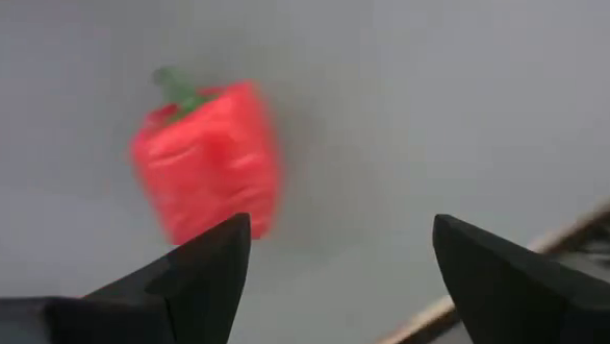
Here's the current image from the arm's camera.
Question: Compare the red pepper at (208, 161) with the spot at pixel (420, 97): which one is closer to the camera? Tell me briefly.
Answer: the red pepper at (208, 161)

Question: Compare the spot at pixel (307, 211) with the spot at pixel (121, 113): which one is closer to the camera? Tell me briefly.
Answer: the spot at pixel (121, 113)

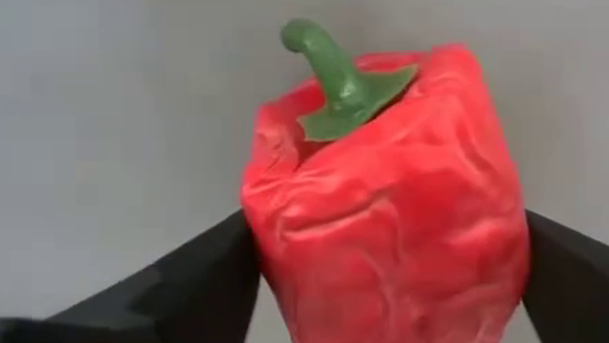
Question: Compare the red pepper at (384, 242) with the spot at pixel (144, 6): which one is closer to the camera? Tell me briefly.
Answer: the red pepper at (384, 242)

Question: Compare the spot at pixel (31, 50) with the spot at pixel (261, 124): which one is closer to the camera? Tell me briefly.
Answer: the spot at pixel (261, 124)

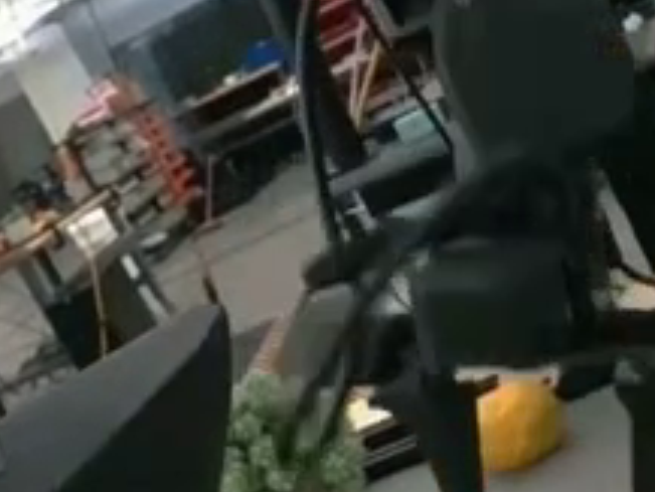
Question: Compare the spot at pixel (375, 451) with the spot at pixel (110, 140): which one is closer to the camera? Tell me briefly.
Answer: the spot at pixel (375, 451)

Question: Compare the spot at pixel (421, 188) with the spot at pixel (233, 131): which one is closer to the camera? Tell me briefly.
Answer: the spot at pixel (421, 188)

